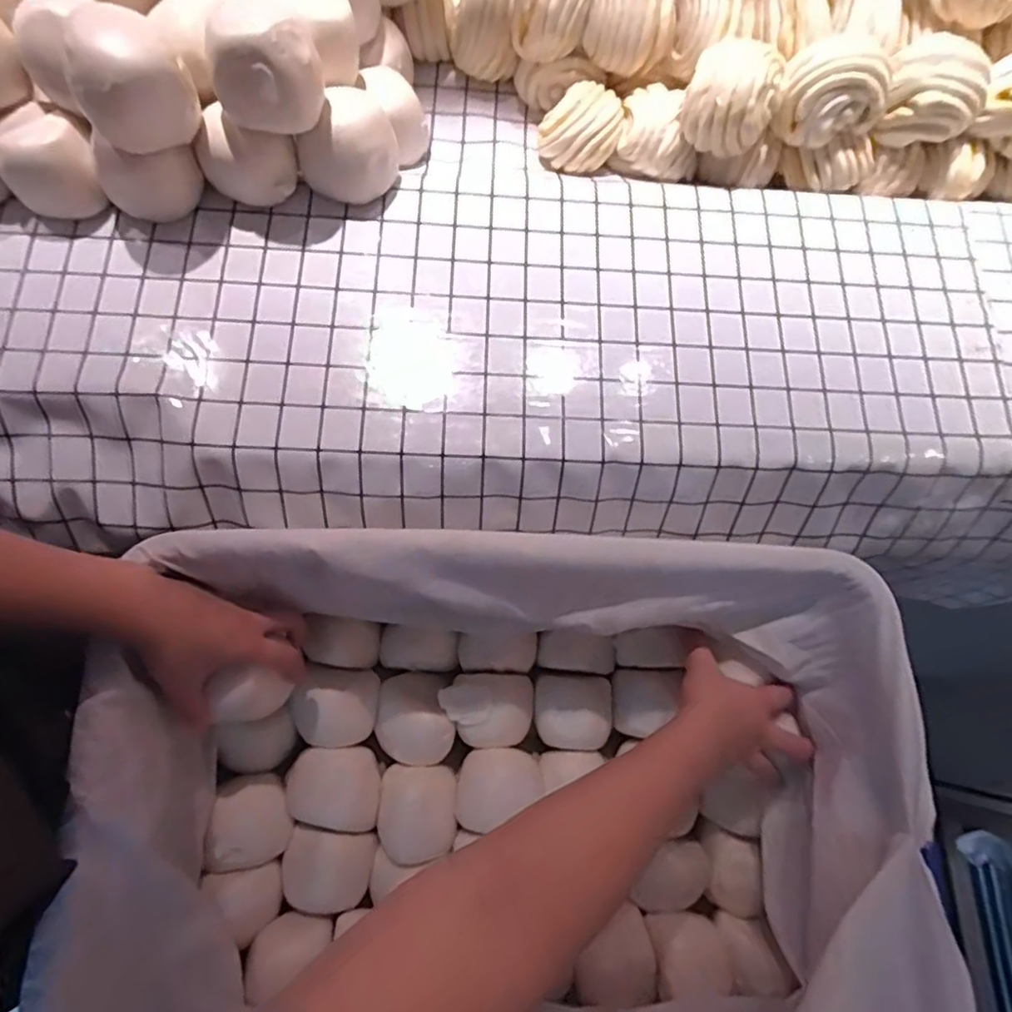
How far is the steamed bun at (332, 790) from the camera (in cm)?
55.9
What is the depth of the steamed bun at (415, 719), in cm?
59.3
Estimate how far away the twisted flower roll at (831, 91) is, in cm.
58.0
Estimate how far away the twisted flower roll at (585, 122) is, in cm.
63.4
